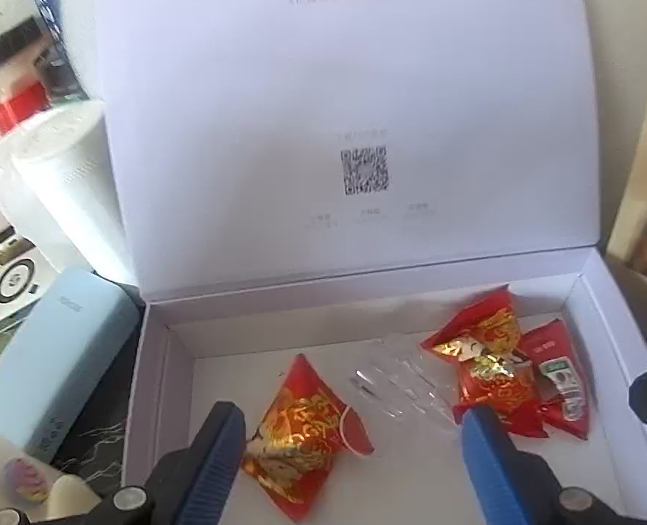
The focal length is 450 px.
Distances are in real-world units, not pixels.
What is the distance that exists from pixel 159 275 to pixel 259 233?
52 mm

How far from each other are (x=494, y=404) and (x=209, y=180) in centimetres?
15.6

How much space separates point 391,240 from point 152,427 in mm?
133

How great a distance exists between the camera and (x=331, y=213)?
0.19 metres

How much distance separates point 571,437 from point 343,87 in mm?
190

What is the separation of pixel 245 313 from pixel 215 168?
6.9 centimetres

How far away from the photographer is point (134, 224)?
191 mm

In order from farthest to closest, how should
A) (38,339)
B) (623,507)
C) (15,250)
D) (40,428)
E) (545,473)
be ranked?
(15,250)
(38,339)
(40,428)
(623,507)
(545,473)

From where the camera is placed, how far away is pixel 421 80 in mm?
170

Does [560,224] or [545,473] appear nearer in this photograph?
[545,473]

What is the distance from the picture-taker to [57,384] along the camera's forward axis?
0.21 meters

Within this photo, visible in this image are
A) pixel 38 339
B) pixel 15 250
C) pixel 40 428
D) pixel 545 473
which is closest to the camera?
pixel 545 473

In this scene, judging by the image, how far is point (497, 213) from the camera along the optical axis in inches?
7.35

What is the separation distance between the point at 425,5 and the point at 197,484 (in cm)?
18.2

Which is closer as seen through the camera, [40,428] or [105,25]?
[105,25]

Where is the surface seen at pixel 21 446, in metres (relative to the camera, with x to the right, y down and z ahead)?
(-0.167, 0.096, 0.191)

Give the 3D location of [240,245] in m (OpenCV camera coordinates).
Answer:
(-0.036, -0.007, 0.193)

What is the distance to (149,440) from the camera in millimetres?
173

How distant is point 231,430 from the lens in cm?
10.1

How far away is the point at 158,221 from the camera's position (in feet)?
0.62

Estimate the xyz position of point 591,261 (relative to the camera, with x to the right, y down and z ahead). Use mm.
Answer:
(129, -2, 191)

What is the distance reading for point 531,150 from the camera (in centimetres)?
17.7

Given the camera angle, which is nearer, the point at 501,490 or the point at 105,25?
the point at 501,490
